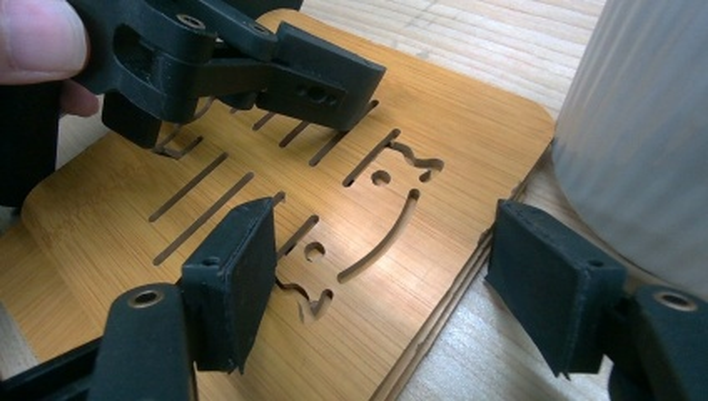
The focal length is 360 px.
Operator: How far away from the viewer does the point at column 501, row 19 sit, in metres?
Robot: 0.169 metres
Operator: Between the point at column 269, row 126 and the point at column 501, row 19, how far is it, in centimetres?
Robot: 12.3 centimetres
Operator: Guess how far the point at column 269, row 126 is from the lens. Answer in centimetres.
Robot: 12.7 centimetres
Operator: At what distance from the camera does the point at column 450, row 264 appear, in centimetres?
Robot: 8.8 centimetres
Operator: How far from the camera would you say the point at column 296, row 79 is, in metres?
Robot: 0.103 metres
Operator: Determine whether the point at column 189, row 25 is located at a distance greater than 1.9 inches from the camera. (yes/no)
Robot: Yes
